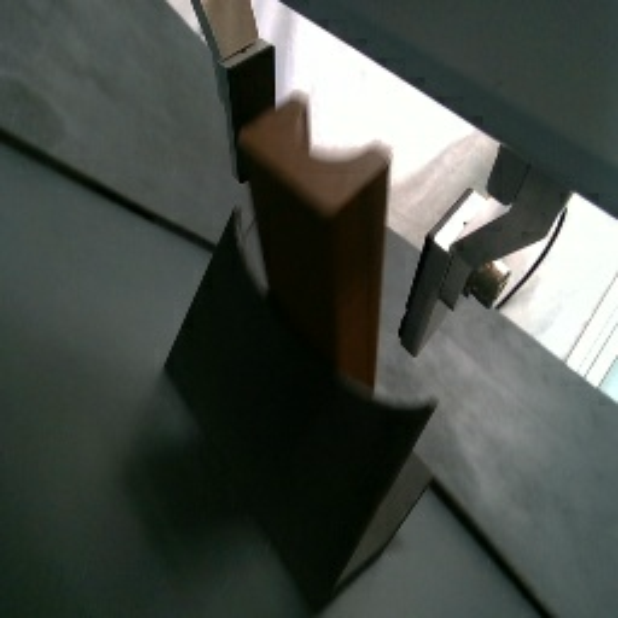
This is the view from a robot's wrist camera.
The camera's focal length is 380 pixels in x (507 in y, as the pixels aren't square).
Question: How far from pixel x=385, y=527 is pixel x=133, y=529 in cm?
Answer: 13.7

Question: Report the depth value at pixel x=404, y=305. (Unit: cm)
Answer: 44.9

Question: Ranking pixel x=194, y=88 and pixel x=385, y=527 by distance from the camera, which comes out farther?
Answer: pixel x=194, y=88

Question: In terms of distance to the camera, which is greater: pixel x=170, y=525 or pixel x=365, y=544?
Answer: pixel x=365, y=544

Question: Depth reading at pixel x=133, y=529 in cm?
Answer: 11.8

Question: At what distance from the camera does pixel x=525, y=293 appear in cm?
Answer: 52.4

